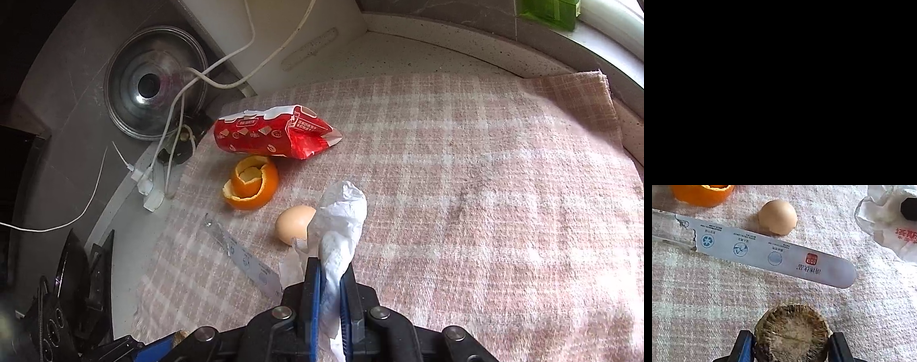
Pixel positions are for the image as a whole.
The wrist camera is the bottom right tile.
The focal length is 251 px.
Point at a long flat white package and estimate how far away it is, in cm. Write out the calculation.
Pixel: (748, 253)
Edge pixels: (739, 263), (747, 230)
Size in pixels = sqrt((747 - 739)^2 + (263 - 230)^2) = 34 px
Actual size: about 3.0 cm
Depth = focal length * actual size / size in pixels = 251 * 3.0 / 34 = 22.1 cm
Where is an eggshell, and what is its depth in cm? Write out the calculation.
Pixel: (777, 216)
Edge pixels: (756, 218), (797, 218)
Size in pixels = 797 - 756 = 41 px
Actual size: about 4.2 cm
Depth = focal length * actual size / size in pixels = 251 * 4.2 / 41 = 25.7 cm
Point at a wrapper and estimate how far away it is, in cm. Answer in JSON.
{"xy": [904, 232], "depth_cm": 18.3}
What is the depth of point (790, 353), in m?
0.111
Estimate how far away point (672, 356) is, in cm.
15.9
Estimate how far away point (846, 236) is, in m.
0.286
